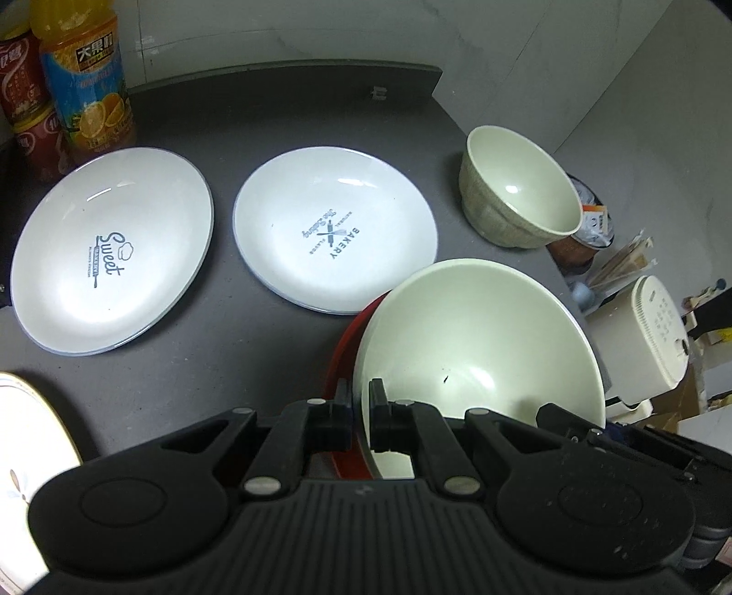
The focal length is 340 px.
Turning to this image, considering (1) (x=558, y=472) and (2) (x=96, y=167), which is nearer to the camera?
(1) (x=558, y=472)

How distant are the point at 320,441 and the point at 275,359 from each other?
14.8 cm

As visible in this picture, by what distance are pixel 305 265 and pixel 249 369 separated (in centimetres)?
9.3

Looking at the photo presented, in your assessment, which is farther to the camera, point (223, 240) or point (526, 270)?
point (526, 270)

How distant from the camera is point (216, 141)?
1.016 ft

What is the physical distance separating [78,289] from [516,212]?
378 millimetres

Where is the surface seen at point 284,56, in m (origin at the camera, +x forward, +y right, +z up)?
(0.323, -0.096, 0.299)

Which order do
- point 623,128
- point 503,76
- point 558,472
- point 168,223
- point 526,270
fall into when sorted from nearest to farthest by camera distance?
1. point 558,472
2. point 168,223
3. point 526,270
4. point 503,76
5. point 623,128

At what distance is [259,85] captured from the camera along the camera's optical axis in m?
0.334

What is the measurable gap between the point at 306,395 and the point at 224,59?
370mm

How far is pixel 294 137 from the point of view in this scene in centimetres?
33.6

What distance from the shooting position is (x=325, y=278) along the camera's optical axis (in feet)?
0.878

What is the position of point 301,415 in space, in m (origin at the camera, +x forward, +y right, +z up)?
(0.093, -0.018, -0.032)

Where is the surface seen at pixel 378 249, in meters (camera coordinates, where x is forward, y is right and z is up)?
(0.291, 0.013, 0.046)

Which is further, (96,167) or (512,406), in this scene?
(96,167)

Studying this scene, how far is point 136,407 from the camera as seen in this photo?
195 millimetres

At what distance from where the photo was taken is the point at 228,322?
24.0cm

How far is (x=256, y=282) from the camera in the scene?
0.258 metres

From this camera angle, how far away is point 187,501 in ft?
0.160

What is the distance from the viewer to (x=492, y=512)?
0.168ft

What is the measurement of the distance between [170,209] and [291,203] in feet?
0.351

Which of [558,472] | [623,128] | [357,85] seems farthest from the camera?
[623,128]

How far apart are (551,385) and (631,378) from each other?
0.407 meters
